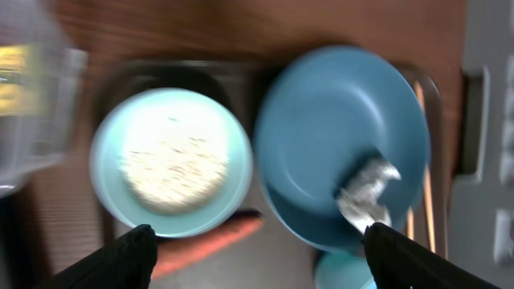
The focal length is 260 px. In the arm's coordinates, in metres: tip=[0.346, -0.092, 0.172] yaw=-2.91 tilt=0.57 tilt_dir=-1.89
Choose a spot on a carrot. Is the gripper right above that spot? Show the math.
Carrot: pixel (181, 252)
Spot straight below the gripper: (203, 183)
Error right in the image: about -0.021 m
Error up in the image: about -0.062 m
Image right, in the arm's axes = (cos(yaw), sin(yaw)) = (cos(-2.91), sin(-2.91)) = (-0.973, -0.230)
Image up, in the arm's axes = (-sin(yaw), cos(yaw)) = (0.230, -0.973)
Move = error right * image right + error up * image up = -0.021 * (-0.973, -0.230) + (-0.062) * (0.230, -0.973) = (0.006, 0.065) m
Target = tip + move = (0.346, -0.092) + (0.006, 0.065) = (0.352, -0.027) m
Distance to move = sqrt(0.006^2 + 0.065^2) = 0.065 m
Lined up (within 0.02 m)? 0.065 >= 0.02, so no
